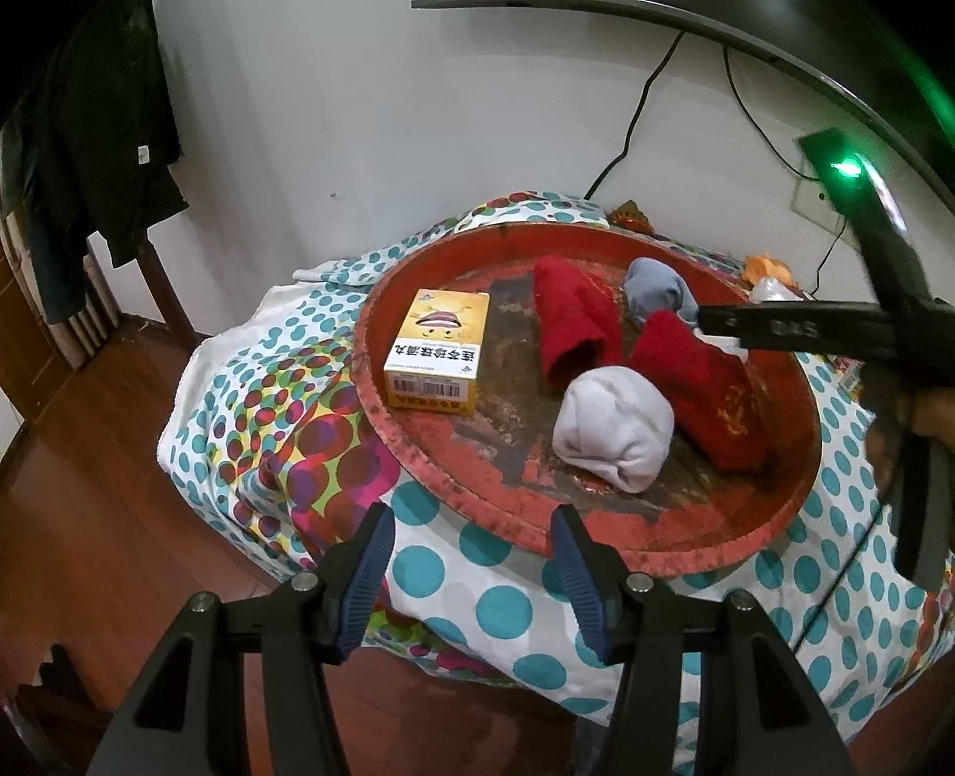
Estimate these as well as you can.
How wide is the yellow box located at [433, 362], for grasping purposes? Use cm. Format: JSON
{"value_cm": 5.0}
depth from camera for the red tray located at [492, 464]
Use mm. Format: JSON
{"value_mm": 189}
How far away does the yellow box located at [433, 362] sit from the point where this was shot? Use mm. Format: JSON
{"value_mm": 195}
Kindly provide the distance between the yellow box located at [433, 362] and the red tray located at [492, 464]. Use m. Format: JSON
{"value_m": 0.063}
